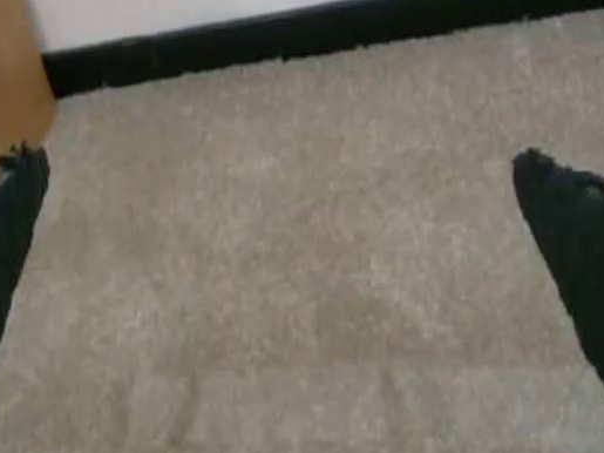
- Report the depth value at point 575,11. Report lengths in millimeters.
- ~688 millimeters.
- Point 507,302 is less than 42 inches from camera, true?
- Yes.
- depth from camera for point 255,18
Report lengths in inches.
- ~27.2 inches.
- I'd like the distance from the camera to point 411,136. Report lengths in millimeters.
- ~597 millimeters.
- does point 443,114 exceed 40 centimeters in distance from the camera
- Yes.
